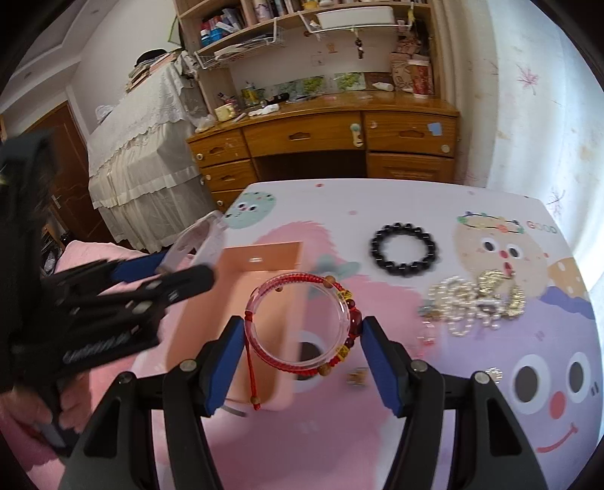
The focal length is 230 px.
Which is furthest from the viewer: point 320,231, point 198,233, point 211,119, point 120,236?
point 120,236

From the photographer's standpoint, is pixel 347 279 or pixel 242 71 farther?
pixel 242 71

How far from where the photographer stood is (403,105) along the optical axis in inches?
23.60

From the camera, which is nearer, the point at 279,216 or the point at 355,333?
the point at 355,333

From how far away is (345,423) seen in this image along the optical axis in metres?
0.17

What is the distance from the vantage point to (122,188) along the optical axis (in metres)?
1.18

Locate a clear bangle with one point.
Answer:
(298, 328)

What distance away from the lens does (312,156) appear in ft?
2.91

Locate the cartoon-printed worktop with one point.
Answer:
(529, 415)

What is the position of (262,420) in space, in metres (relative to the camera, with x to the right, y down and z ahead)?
(-0.039, 0.154, 0.179)

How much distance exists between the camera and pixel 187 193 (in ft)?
3.73

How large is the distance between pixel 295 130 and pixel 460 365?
879 mm

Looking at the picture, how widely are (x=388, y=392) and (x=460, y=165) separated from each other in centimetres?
85.5

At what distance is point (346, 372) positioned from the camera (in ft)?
0.65

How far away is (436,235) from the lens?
0.29 meters

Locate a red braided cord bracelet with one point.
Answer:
[302,281]

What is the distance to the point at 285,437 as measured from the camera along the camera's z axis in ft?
0.54

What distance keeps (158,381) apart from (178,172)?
1.27m

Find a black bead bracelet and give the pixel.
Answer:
(406,247)

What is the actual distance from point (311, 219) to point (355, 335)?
0.27m

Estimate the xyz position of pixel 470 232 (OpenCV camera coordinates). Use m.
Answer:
(0.247, -0.040, 0.274)
